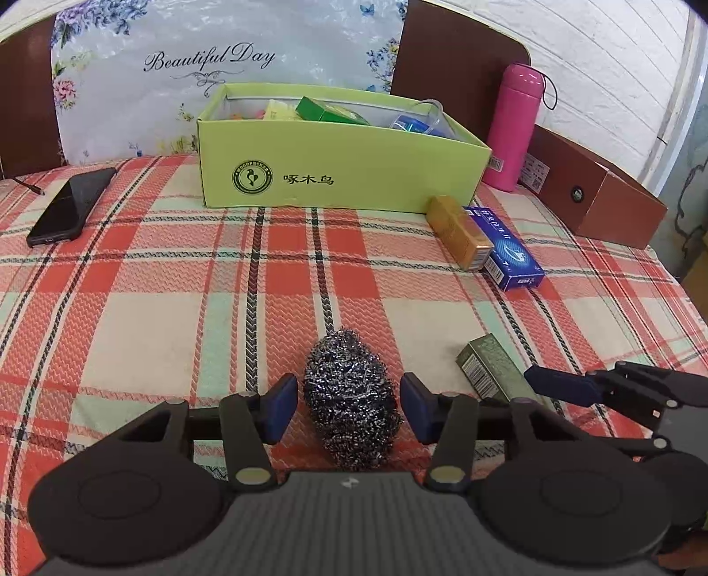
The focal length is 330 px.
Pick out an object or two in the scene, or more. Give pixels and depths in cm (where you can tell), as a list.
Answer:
- phone (71, 206)
- steel wool scourer (352, 399): 13.7 cm
- lime-green storage box (336, 154): 27.1 cm

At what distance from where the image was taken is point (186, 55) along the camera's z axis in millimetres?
289

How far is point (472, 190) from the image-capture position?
32.7cm

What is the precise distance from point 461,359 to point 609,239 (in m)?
0.44

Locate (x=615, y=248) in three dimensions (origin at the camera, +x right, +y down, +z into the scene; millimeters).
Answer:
(451, -86, 417)

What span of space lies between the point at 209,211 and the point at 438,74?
1.156 feet

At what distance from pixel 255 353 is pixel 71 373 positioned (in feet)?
0.42

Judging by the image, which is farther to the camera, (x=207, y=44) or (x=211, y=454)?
(x=207, y=44)

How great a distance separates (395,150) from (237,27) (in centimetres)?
26.4

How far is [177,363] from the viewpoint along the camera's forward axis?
175 mm

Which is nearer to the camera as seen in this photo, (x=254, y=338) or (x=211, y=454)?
(x=211, y=454)

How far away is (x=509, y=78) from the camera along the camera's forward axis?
13.48 inches

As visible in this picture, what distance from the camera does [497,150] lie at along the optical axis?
41.1cm

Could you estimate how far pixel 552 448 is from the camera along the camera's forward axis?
2.40 inches

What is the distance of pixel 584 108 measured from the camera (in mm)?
426

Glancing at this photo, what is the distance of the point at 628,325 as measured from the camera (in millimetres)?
289

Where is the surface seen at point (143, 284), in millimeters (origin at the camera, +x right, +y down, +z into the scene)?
(-153, -11, 209)

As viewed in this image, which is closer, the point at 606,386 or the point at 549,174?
the point at 606,386
